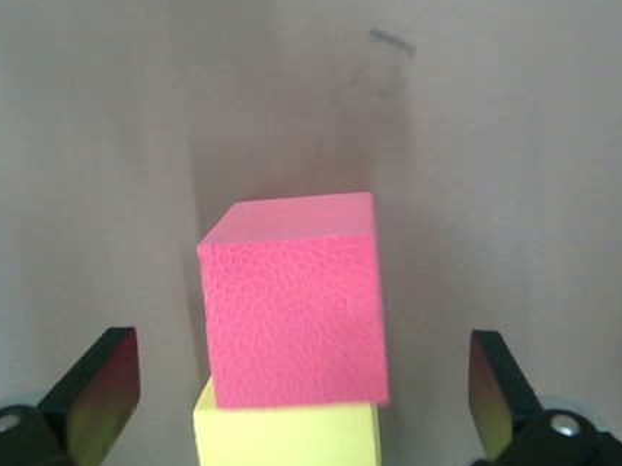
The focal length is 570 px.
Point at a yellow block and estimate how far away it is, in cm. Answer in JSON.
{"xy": [289, 453], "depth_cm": 19.2}
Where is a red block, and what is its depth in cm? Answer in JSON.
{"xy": [294, 297], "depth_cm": 18.0}
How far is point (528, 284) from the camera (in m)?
0.241
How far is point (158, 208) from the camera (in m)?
0.243
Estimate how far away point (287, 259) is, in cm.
17.8
